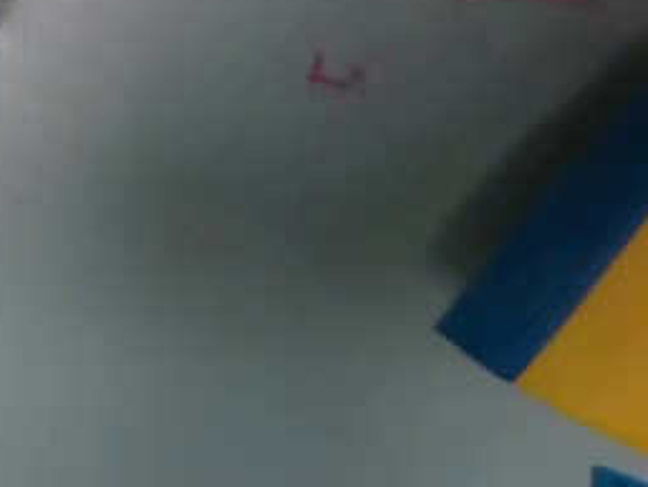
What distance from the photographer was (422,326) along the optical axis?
1.181 feet

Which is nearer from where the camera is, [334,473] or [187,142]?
[187,142]

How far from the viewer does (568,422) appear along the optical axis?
0.368m

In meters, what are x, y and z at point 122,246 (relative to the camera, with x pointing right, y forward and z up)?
(-0.047, 0.352, -0.001)

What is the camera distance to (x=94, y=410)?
364 millimetres

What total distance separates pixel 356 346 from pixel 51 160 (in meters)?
0.083

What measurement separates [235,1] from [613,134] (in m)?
0.086

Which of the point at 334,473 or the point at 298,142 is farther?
the point at 334,473

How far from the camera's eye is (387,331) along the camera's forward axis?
14.18 inches

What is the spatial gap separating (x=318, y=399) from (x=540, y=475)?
5.8cm

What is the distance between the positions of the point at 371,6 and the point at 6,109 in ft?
0.275

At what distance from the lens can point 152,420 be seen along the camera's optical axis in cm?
36.5

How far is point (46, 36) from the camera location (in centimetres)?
33.8

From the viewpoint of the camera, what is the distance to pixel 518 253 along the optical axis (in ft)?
1.052

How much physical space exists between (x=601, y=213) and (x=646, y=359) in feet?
0.112

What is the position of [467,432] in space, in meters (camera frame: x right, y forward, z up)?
(0.035, 0.368, -0.046)

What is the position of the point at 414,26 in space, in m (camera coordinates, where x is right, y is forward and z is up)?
(0.020, 0.339, 0.047)

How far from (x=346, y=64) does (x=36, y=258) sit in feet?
0.276

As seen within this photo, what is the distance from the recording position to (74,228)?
0.351m

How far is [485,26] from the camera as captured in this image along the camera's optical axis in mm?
340
